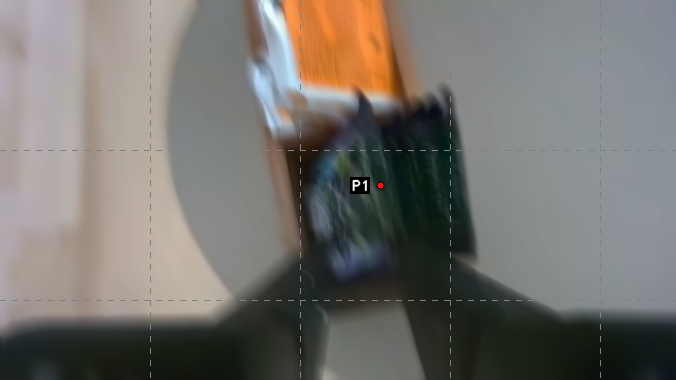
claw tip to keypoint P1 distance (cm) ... 3
